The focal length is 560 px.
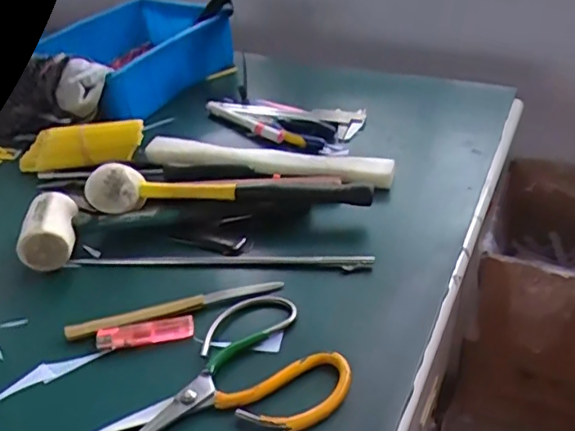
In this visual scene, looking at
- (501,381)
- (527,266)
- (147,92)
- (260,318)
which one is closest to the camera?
(260,318)

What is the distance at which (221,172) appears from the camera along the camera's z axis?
2.145 feet

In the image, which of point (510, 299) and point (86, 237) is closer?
point (86, 237)

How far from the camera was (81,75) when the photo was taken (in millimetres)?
707

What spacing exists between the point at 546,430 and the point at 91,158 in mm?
1057

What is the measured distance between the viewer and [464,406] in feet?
3.878

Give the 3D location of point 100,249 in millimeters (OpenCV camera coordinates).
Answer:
(-188, 34, 569)

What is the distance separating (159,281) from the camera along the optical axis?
1.781ft

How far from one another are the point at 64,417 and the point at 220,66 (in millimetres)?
647

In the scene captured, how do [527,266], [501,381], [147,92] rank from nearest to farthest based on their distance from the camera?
[147,92]
[527,266]
[501,381]

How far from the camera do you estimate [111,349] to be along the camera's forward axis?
46.1 centimetres

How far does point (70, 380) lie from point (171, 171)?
0.916ft

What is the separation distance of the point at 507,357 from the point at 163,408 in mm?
862

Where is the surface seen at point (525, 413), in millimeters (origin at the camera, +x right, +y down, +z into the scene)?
(503, 419, 1153)

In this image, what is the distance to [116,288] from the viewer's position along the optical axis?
21.36 inches

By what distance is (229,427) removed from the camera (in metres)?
0.399

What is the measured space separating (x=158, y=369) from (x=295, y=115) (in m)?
0.433

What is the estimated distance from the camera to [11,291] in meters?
0.537

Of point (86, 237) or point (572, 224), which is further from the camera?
point (572, 224)

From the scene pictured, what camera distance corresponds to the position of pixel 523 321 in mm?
1015

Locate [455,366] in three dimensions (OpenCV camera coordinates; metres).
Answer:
(0.343, 0.308, 1.121)

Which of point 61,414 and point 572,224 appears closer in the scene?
point 61,414

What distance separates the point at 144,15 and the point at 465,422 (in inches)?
40.95
